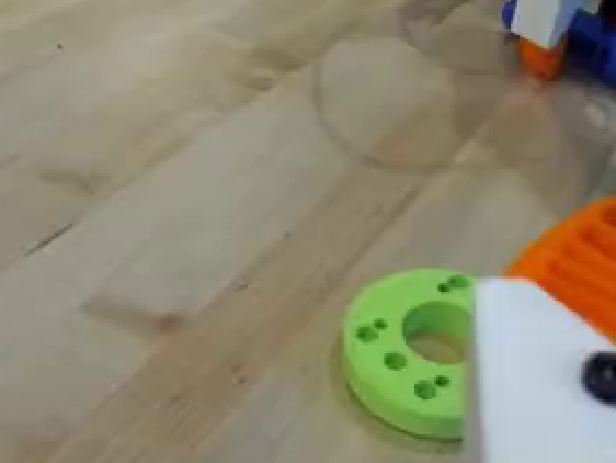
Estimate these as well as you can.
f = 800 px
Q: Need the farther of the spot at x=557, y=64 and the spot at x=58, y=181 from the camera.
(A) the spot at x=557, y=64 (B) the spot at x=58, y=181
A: A
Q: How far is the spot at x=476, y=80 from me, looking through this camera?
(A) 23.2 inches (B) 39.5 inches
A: A
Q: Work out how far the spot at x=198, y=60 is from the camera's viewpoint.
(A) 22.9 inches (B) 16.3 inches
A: A
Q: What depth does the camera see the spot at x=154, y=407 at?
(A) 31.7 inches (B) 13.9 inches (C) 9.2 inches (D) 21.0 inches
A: B
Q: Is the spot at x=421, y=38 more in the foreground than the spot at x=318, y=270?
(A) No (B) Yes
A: A
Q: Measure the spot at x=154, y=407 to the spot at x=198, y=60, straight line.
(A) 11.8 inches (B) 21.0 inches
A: A
